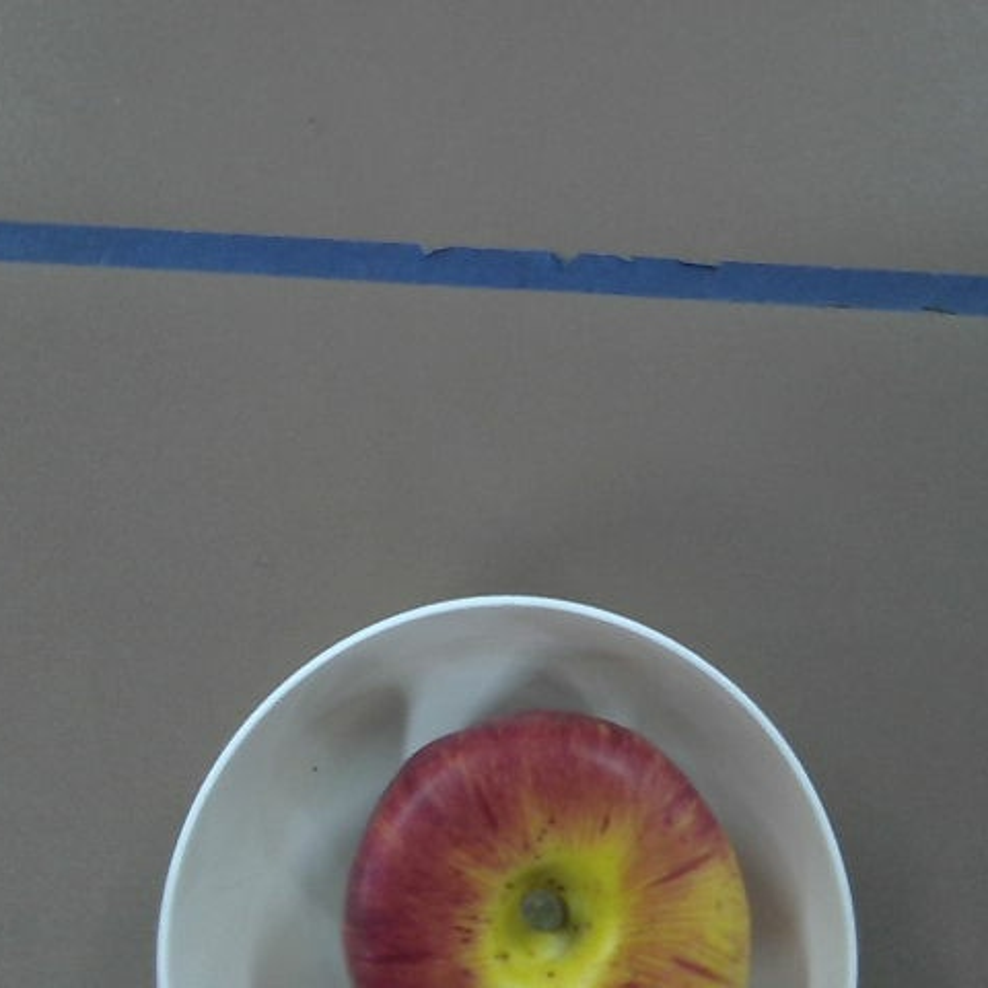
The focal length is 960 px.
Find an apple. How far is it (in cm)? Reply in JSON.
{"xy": [536, 849], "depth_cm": 17.1}
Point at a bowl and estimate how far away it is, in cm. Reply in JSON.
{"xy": [285, 801], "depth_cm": 19.0}
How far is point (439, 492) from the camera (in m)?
0.21
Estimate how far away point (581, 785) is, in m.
0.17
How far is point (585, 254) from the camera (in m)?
0.22
